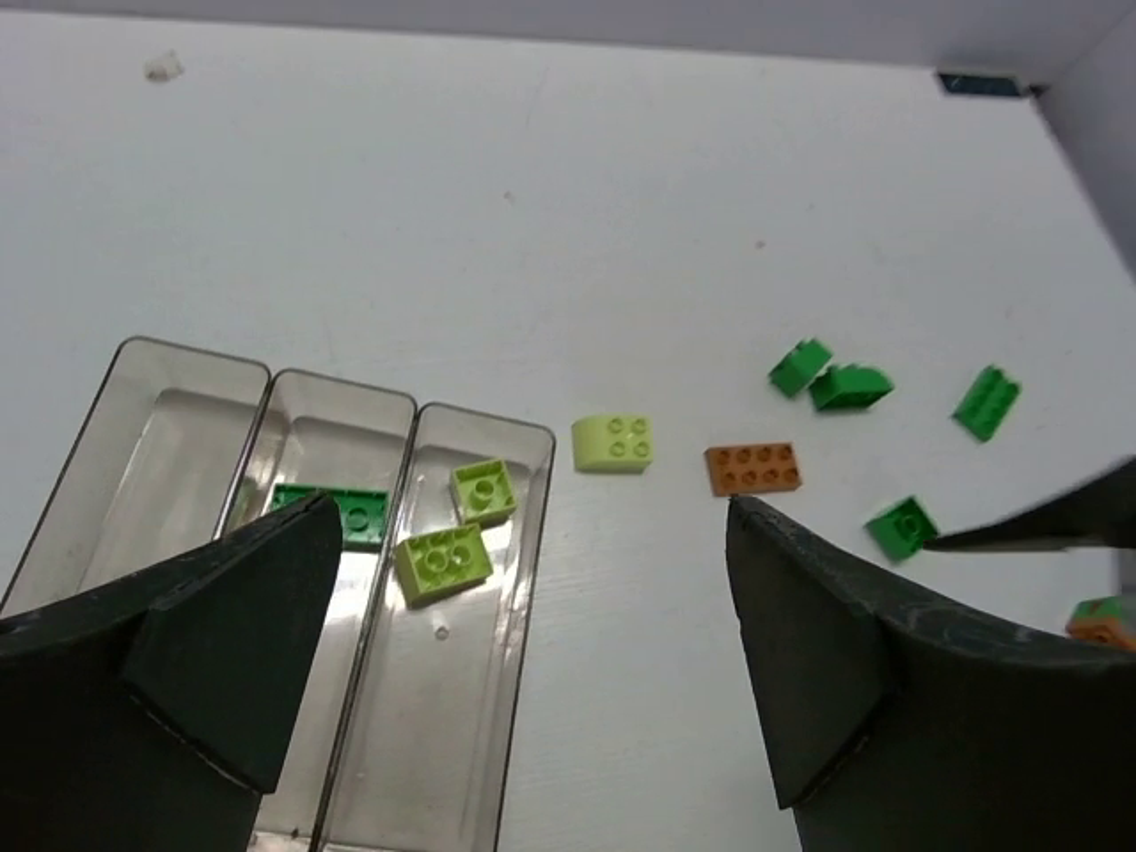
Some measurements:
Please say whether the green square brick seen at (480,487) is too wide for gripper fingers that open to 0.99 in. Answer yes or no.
Yes
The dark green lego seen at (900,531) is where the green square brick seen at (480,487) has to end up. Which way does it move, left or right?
Right
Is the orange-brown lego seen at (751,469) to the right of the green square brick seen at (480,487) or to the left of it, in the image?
Right
